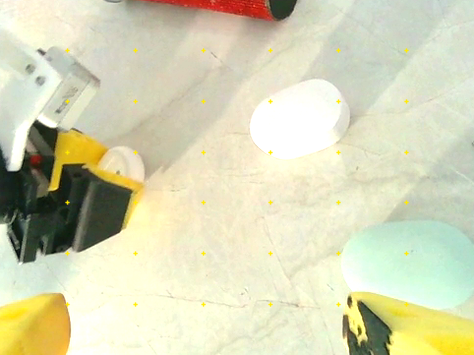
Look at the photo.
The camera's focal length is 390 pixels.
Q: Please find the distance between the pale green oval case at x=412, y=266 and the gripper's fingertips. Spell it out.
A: Thirteen centimetres.
